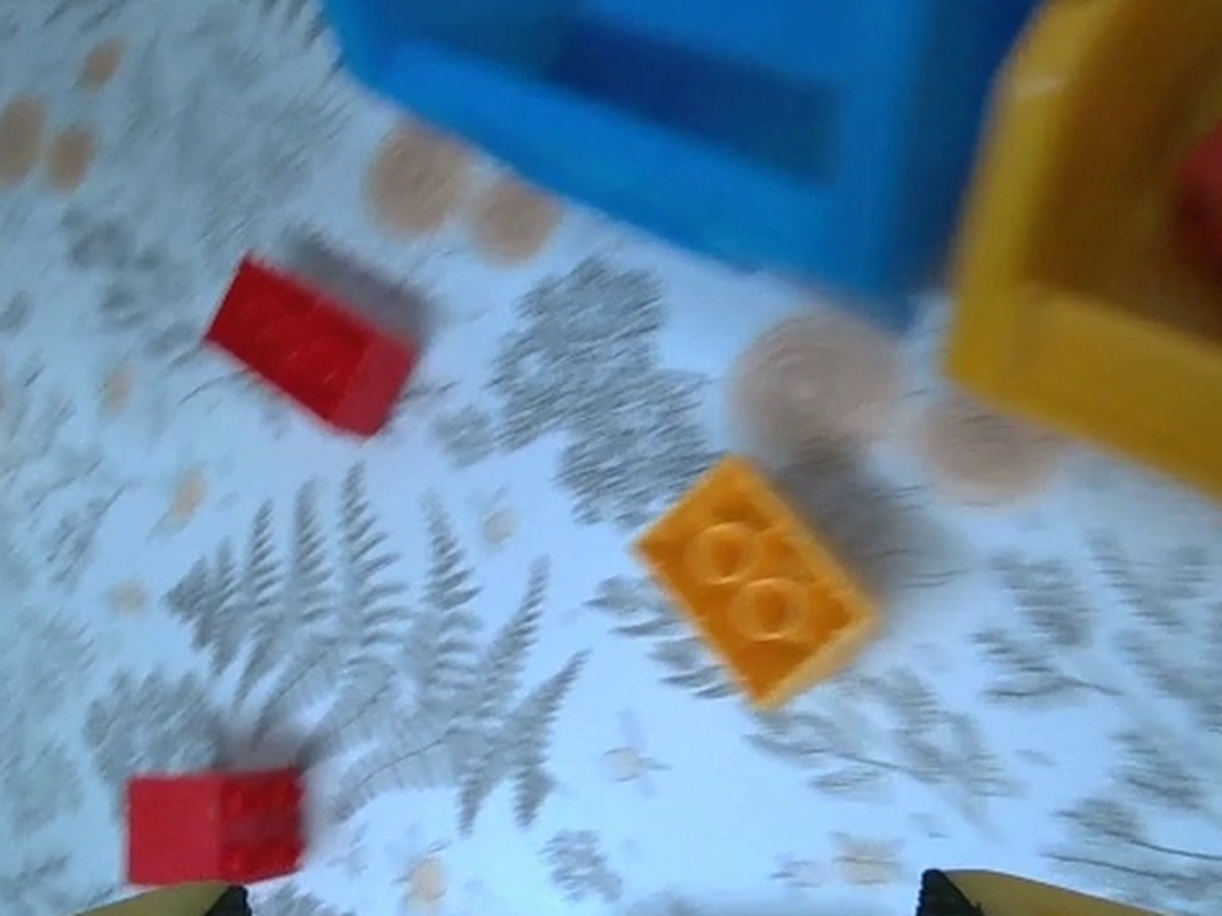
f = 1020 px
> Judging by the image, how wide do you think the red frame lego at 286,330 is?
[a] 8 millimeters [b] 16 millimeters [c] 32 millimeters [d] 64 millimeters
c
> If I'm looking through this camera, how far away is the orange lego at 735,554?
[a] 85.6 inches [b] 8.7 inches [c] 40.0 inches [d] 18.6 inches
b
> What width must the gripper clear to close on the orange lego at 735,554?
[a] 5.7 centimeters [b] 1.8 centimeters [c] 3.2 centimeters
c
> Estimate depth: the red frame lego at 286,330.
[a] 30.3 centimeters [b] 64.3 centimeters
a
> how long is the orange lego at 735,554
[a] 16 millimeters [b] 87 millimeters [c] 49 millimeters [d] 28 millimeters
c
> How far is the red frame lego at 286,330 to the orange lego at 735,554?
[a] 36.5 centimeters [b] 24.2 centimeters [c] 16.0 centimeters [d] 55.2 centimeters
c
